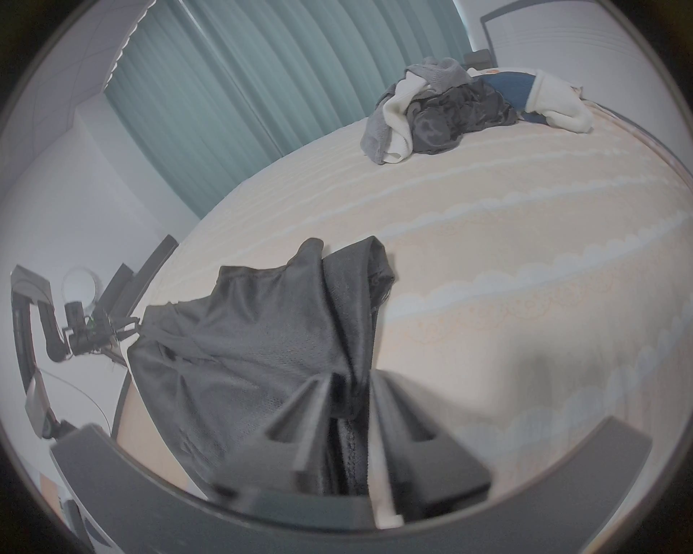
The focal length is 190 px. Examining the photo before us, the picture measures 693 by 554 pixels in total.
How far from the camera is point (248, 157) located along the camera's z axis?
1.47 m

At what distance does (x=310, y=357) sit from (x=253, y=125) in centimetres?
192.1

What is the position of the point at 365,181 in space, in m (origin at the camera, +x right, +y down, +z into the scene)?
(0.028, -0.137, 0.249)

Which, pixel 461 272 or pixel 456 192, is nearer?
pixel 461 272

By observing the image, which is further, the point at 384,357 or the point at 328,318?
the point at 328,318

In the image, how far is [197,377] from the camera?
166 millimetres

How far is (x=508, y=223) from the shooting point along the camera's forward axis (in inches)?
4.36

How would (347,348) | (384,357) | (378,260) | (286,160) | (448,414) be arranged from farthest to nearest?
(286,160) > (378,260) > (347,348) > (384,357) > (448,414)

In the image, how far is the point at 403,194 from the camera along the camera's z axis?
0.19 m

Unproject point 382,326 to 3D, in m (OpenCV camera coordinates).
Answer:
(0.023, 0.030, 0.113)

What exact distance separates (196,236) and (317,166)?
0.68 metres

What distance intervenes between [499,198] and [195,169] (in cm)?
252.1

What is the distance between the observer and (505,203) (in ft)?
0.40

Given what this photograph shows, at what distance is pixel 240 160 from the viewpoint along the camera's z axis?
1495mm

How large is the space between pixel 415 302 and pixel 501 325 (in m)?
0.05

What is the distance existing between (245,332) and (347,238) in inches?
5.56

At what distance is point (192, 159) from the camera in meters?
1.42

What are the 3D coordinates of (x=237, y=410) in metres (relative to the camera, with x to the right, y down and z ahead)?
(-0.091, 0.111, 0.123)

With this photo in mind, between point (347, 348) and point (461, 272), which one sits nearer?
point (461, 272)

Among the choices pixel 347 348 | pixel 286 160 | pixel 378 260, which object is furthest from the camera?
pixel 286 160

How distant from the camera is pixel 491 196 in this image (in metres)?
0.13

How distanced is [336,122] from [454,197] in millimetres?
1552

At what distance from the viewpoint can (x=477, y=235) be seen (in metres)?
0.12
